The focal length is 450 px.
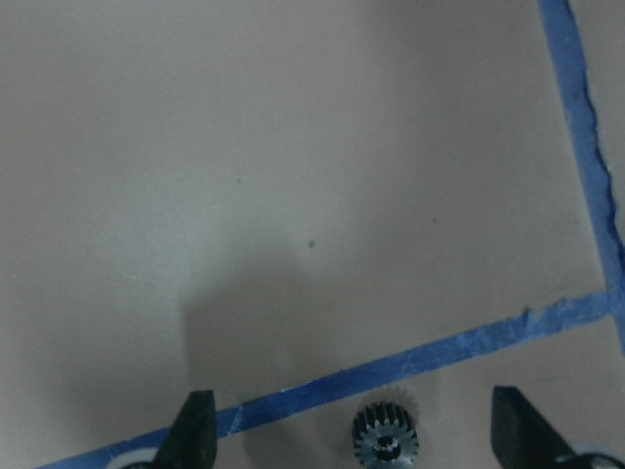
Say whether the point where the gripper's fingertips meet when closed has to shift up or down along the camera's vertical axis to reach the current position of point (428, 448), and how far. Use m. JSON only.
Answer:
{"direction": "down", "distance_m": 0.019}

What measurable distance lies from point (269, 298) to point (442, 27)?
103 mm

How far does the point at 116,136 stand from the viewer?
14.6 cm

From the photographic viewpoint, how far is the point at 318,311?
155 millimetres

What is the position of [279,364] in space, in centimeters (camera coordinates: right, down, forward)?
(-1.2, 4.5, 15.8)

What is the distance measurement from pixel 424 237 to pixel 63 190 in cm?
12.0

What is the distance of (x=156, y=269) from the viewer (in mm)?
153

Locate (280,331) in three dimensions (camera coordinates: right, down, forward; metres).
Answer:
(-0.012, 0.033, 0.156)

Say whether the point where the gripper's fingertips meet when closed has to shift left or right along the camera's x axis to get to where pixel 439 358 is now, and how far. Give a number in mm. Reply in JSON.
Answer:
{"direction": "right", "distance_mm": 31}

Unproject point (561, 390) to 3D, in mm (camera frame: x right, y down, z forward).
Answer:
(86, 54, 159)

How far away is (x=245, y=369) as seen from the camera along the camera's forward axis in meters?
0.159

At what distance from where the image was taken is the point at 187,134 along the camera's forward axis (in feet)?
0.478

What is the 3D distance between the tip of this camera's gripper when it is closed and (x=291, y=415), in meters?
0.022

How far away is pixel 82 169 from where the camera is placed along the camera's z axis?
0.148 m

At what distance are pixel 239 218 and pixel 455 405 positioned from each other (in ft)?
0.327

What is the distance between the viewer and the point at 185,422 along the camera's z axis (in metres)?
0.124

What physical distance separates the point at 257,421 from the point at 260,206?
0.077m

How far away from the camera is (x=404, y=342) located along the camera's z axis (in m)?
0.156

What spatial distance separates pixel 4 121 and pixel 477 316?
168 millimetres

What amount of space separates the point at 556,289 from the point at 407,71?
8.8cm

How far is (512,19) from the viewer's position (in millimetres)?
139

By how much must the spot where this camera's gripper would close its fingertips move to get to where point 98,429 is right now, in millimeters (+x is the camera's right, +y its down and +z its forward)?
(-91, 12, 3)
